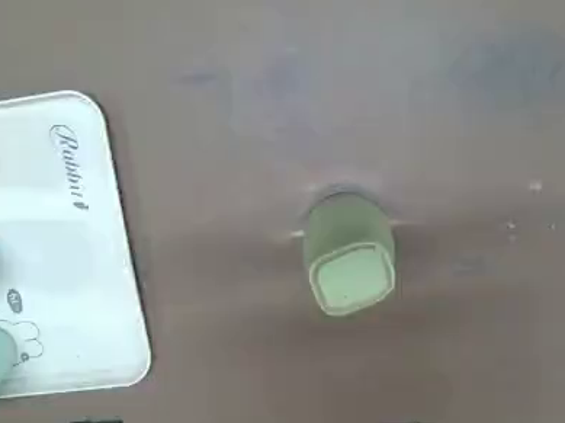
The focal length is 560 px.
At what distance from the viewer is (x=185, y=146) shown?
557mm

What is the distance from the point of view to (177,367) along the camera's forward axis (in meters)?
0.59

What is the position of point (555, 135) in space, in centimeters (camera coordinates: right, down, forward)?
(25.4, -7.0, 52.5)

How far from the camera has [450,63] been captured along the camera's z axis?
525 millimetres

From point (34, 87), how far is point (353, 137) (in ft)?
1.03

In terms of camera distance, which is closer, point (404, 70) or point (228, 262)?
point (404, 70)

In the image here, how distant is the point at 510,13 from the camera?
515 millimetres

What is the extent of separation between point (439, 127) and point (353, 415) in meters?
0.31

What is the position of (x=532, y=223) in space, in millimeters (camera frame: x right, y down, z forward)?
(240, 11, 537)

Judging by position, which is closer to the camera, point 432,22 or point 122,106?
point 432,22

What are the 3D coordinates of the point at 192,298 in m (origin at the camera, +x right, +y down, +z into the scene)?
(-0.093, 0.091, 0.577)

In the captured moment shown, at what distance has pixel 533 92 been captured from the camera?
1.711 feet

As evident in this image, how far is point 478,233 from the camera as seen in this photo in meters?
0.54

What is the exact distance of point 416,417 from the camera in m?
0.57

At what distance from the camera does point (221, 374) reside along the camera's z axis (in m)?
0.58

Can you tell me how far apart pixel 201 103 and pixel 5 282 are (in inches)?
11.12

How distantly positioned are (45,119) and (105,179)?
8.1 centimetres

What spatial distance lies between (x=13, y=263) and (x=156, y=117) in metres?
0.22

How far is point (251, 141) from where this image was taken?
55.0cm

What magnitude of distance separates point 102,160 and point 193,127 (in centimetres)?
9.8
